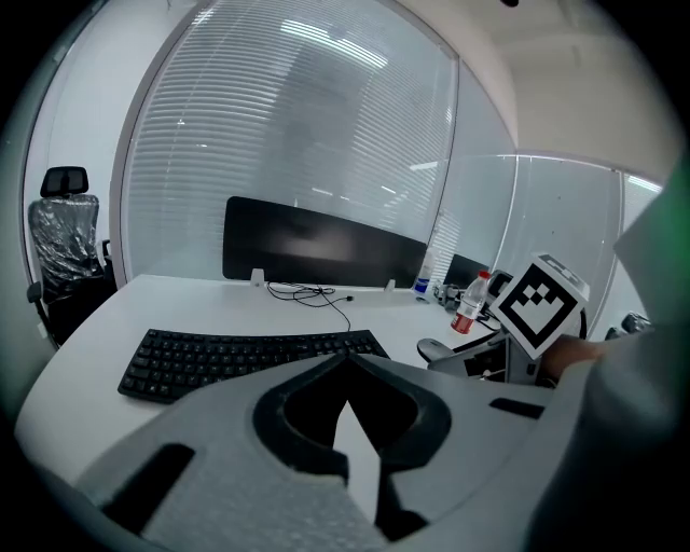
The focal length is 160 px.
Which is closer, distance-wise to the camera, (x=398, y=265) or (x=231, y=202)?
(x=231, y=202)

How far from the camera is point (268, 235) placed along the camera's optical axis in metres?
0.433

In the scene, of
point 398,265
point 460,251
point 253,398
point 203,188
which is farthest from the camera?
point 460,251

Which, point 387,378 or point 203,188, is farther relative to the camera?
point 203,188

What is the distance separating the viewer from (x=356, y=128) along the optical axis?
451 millimetres

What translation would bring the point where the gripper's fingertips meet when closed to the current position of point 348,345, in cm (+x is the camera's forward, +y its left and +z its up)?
(19.2, 0.1, -8.4)

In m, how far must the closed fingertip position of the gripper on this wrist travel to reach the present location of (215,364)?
0.218

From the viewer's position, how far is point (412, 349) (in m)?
0.362

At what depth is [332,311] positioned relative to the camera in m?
0.454

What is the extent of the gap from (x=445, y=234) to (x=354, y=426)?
948 millimetres

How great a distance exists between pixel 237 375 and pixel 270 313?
197 millimetres

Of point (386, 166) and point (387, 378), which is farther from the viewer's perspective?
point (386, 166)

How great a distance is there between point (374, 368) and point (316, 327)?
30.4 centimetres

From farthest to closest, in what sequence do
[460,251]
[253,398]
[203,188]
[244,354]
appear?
1. [460,251]
2. [203,188]
3. [244,354]
4. [253,398]

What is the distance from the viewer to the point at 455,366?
154mm

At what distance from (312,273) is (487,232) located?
4.621 ft

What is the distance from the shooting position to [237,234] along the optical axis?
1.294 feet

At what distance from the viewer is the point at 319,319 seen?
397 millimetres

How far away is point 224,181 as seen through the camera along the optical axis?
361 millimetres

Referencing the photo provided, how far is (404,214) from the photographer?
654 millimetres

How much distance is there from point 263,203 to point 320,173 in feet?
0.678

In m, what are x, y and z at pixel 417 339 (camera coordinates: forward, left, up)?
(0.412, -0.200, -0.177)

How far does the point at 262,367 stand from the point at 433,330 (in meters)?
0.489

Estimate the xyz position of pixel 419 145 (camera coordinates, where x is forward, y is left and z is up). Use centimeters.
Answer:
(56.7, -32.8, 57.5)

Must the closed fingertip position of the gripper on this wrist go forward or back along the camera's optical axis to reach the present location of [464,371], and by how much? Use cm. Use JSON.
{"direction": "forward", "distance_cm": 3.0}

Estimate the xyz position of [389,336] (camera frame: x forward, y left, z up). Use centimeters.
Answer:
(39.5, -11.4, -15.9)

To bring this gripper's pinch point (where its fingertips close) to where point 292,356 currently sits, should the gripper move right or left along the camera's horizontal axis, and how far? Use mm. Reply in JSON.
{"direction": "left", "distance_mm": 93}
